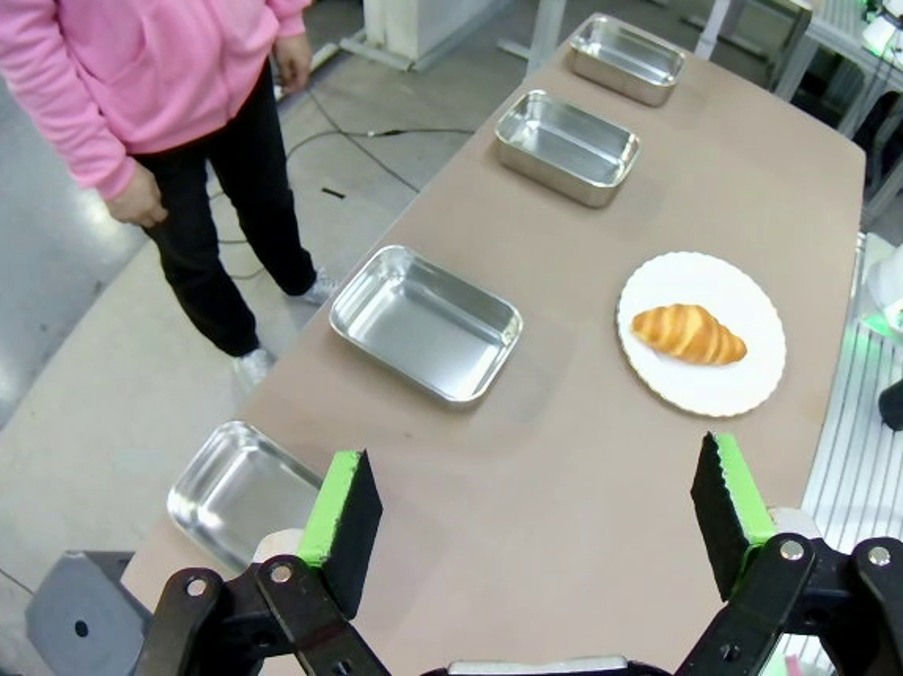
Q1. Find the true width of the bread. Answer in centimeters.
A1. about 6.6 cm

